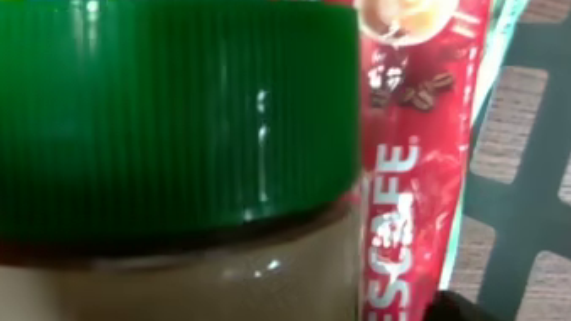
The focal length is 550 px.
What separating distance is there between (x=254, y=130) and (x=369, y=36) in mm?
46

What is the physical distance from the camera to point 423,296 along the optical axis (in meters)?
0.112

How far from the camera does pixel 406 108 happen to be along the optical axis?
0.101 meters

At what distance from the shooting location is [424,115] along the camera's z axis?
0.103m

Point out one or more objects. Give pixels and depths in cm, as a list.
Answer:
- green-lidded jar (114, 127): 5.1 cm

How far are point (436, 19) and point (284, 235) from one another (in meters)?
0.055

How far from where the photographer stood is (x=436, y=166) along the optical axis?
0.106m

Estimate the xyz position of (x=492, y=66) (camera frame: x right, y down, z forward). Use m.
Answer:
(0.039, -0.018, 0.114)

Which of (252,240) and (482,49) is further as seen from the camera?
(482,49)

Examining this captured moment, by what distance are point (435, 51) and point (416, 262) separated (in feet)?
0.129

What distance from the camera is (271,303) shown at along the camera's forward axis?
6.1 cm

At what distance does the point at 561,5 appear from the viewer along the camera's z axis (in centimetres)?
12.7

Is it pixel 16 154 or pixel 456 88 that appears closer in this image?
pixel 16 154

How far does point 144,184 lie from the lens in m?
0.053

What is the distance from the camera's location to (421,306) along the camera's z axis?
0.113m

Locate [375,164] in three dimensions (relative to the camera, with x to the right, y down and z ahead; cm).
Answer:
(1.6, 0.1, 10.2)
